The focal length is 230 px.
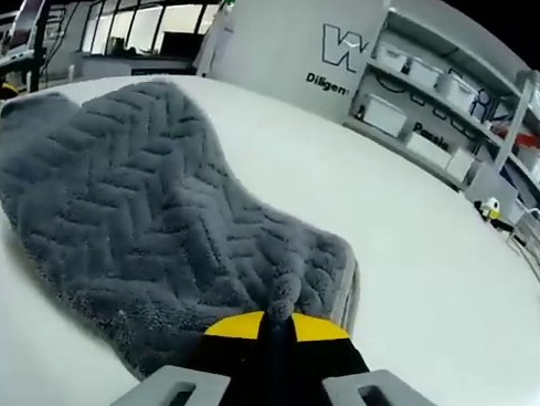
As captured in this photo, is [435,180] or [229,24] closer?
[435,180]

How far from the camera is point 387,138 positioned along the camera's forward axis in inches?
71.34

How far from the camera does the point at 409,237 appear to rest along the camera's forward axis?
10.30 inches

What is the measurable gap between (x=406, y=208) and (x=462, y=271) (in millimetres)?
145

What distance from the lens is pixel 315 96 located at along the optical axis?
236.1 centimetres

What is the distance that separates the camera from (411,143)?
1774 mm

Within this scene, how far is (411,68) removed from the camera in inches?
58.54

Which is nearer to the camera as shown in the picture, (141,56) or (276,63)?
(141,56)

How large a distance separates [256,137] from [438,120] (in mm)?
2501

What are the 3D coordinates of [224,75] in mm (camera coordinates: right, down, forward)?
(-536, -1509, 2447)

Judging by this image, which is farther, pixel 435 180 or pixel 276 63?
pixel 276 63

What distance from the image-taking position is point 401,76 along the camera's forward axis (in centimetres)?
151.7

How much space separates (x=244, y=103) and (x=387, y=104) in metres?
1.702

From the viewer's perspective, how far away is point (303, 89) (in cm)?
236.3

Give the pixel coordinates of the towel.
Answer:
(148, 209)

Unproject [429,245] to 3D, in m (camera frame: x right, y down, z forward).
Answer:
(0.218, 0.057, 0.264)

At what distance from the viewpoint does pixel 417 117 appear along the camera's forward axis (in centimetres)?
200.6

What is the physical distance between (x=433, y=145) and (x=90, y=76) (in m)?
3.722
